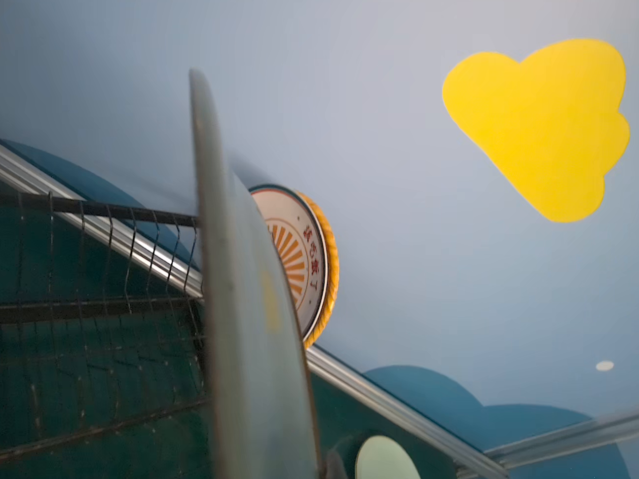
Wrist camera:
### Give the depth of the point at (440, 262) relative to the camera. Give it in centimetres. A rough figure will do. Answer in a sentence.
That's 53 cm.

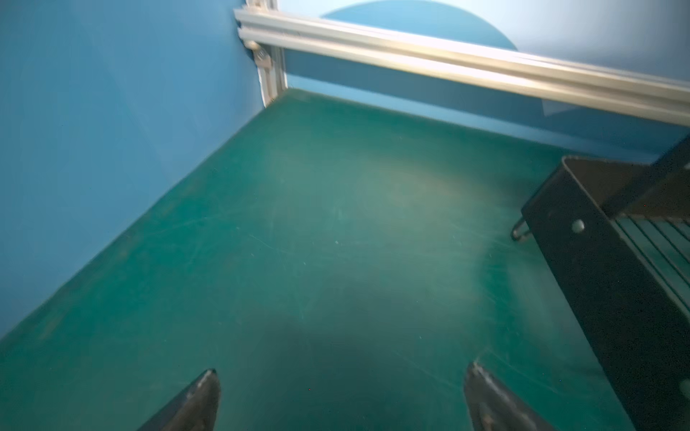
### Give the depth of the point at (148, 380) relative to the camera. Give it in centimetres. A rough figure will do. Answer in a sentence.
That's 15 cm.

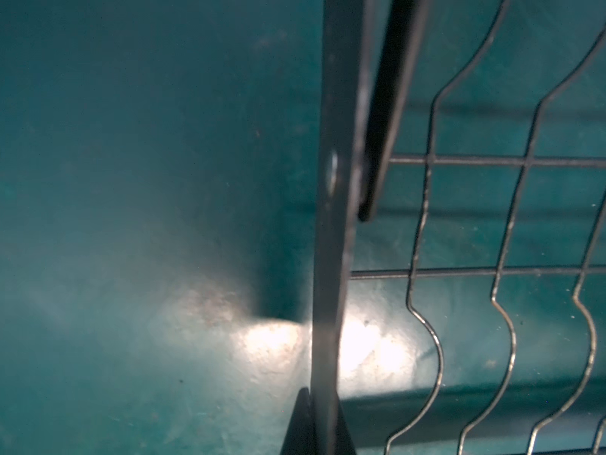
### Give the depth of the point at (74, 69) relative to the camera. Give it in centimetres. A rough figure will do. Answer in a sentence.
That's 9 cm.

